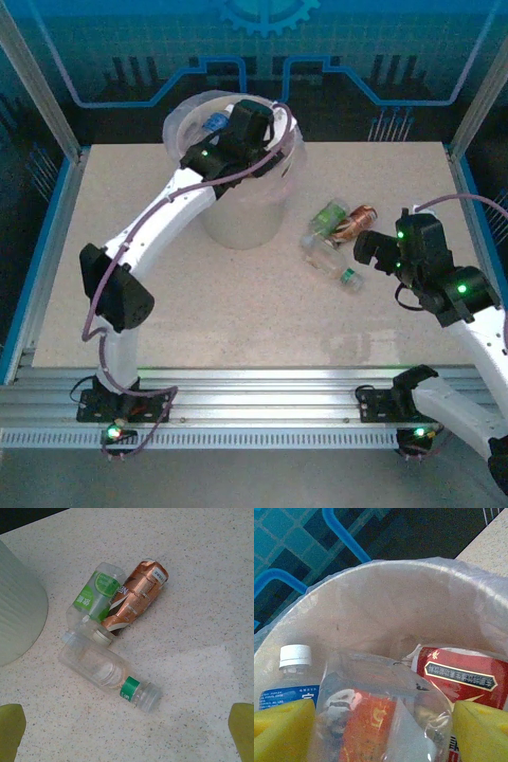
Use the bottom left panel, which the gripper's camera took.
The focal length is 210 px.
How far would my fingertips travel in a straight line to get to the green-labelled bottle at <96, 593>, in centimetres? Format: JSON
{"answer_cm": 28.2}
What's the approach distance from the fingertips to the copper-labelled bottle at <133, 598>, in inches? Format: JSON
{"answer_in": 10.1}
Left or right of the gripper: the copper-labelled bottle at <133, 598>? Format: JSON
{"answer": "right"}
